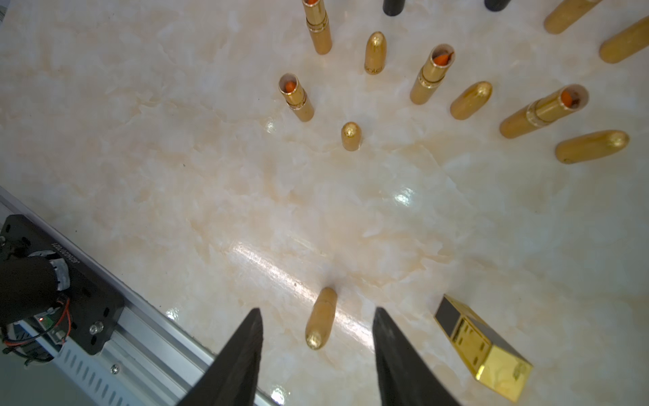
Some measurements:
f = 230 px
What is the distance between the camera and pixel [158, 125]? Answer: Approximately 0.267 m
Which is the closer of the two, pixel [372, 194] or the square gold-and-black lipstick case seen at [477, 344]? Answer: The square gold-and-black lipstick case seen at [477, 344]
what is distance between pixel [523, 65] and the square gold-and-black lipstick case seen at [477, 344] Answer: Approximately 0.222 m
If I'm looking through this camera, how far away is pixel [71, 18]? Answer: Approximately 0.299 m
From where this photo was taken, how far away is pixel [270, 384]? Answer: Approximately 0.227 m
